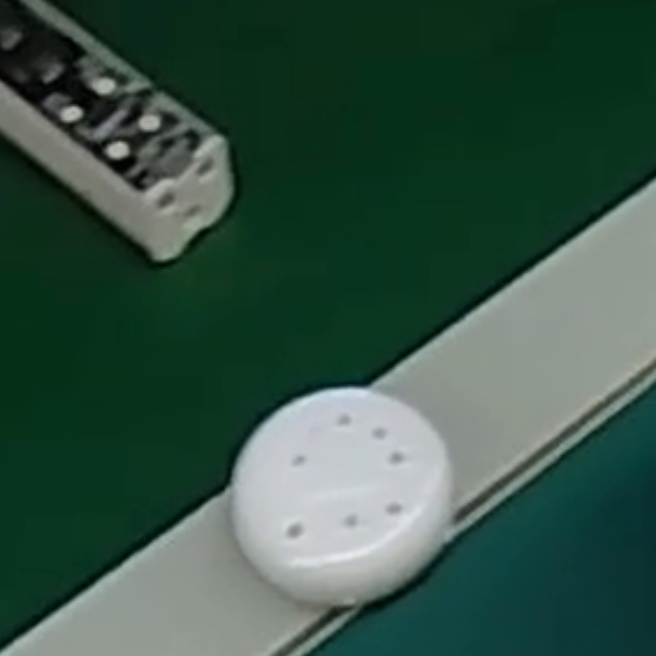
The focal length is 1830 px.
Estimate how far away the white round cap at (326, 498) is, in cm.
40.9
